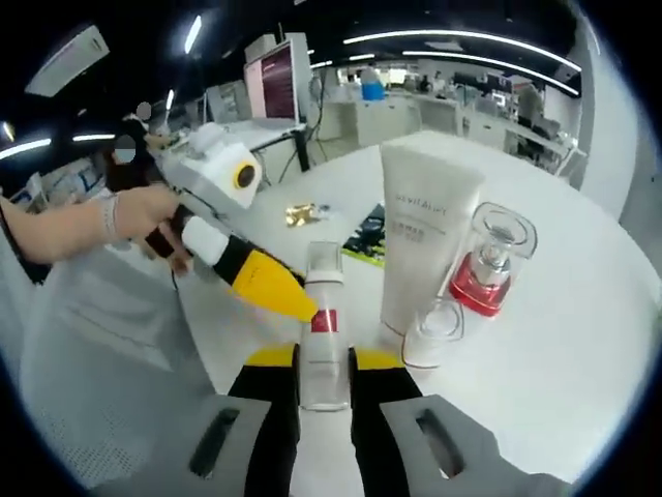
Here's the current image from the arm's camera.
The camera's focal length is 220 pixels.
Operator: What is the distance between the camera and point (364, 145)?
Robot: Estimated at 277.9 cm.
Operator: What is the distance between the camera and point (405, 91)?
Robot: Estimated at 396.5 cm.
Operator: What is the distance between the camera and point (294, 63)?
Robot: Estimated at 38.5 cm.
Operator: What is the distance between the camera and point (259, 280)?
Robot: Estimated at 12.4 cm.
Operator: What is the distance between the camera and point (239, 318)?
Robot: Estimated at 26.0 cm.
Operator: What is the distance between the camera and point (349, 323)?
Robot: Estimated at 24.0 cm.
